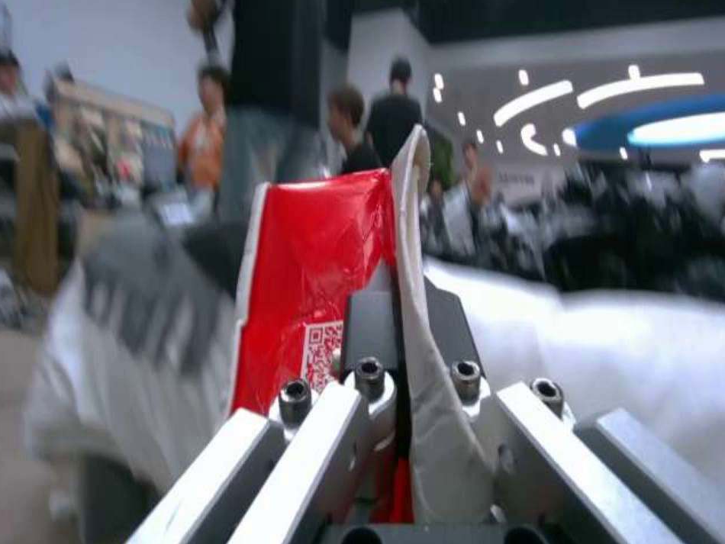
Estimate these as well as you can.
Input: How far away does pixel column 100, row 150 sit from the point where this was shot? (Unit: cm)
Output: approximately 184.5 centimeters
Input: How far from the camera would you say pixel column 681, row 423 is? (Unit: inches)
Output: approximately 9.5 inches
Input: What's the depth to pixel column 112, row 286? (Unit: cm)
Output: approximately 65.8 centimeters
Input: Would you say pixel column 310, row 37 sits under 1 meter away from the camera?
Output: no
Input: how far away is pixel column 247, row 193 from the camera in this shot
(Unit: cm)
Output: approximately 127.6 centimeters
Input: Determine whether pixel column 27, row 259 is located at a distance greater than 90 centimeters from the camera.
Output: yes
